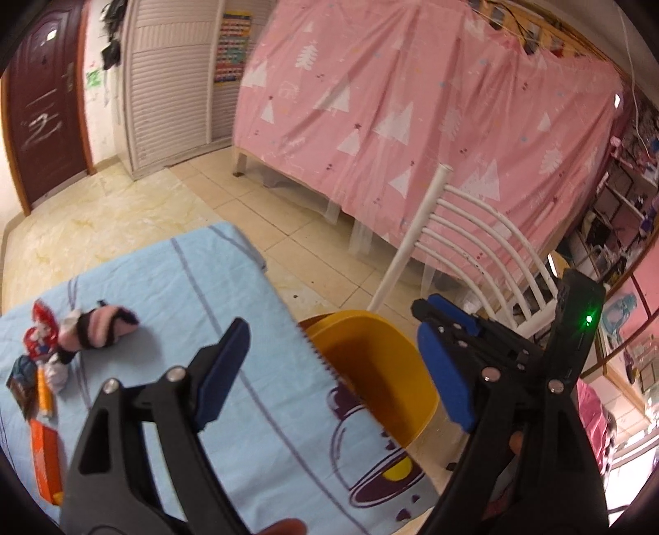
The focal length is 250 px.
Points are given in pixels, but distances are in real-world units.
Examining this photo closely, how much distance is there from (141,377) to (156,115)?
2.036 meters

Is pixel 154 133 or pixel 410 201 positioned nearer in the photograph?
pixel 410 201

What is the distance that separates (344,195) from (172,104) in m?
1.559

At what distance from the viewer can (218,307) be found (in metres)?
0.238

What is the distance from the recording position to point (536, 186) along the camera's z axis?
2.702 feet

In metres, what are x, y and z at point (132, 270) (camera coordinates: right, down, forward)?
(-0.239, 0.013, 0.232)

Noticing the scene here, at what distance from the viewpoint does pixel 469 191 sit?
109.5 cm

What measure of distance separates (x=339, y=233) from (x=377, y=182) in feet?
1.524

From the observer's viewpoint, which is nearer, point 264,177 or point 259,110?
point 259,110

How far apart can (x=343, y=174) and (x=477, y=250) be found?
772 mm

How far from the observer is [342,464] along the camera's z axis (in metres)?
0.158

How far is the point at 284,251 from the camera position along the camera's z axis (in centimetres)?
137.1

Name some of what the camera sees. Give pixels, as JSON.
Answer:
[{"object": "pink-and-black sock", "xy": [103, 329]}, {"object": "orange tube", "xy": [45, 397]}, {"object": "orange box", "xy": [45, 465]}]

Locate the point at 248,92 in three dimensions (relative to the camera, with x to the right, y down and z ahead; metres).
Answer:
(-0.549, -1.086, 1.321)

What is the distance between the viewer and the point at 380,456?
0.168m

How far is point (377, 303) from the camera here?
66.9cm

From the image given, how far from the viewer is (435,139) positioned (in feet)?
3.302

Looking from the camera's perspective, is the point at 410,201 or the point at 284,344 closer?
the point at 284,344
